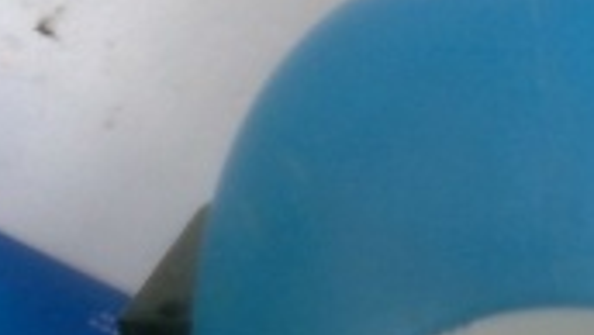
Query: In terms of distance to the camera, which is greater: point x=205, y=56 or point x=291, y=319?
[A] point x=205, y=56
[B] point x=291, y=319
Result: [A]
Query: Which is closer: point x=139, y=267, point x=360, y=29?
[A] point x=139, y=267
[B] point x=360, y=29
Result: [B]
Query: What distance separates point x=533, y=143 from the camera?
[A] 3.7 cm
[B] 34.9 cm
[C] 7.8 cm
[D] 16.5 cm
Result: [C]
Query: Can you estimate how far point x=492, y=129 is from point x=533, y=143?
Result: 0.5 cm.
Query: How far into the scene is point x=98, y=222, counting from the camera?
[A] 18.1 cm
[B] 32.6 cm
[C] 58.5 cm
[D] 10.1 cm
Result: [B]
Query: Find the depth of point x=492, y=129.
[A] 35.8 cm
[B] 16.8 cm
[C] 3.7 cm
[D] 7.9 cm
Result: [D]
